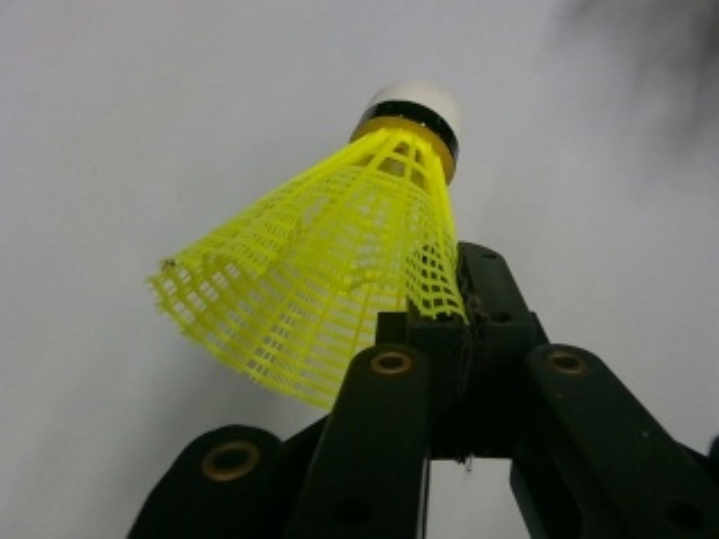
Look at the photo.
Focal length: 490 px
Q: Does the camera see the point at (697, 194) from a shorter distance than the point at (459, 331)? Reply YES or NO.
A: NO
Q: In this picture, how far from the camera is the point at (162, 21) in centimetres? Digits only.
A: 26.9
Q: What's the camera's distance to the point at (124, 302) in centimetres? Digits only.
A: 22.7
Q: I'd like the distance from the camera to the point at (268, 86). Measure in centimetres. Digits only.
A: 25.7
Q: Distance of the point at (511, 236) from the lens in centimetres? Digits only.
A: 23.2
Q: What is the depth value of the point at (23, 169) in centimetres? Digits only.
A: 24.6
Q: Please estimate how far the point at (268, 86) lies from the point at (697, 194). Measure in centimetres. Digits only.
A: 23.0
